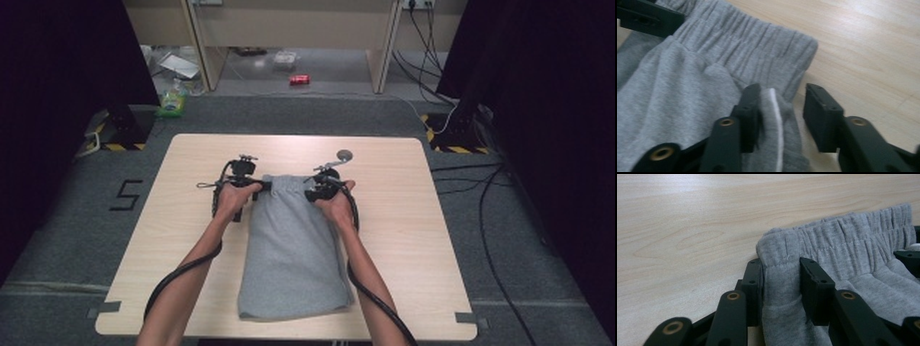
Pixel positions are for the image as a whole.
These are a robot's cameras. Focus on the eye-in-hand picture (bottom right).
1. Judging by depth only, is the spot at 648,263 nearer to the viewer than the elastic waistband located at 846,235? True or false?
True.
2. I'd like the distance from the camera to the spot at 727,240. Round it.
13cm.
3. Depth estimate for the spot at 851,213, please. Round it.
16cm.
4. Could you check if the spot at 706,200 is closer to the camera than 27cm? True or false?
True.
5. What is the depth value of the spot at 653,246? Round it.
11cm.
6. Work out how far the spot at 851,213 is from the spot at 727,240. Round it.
13cm.
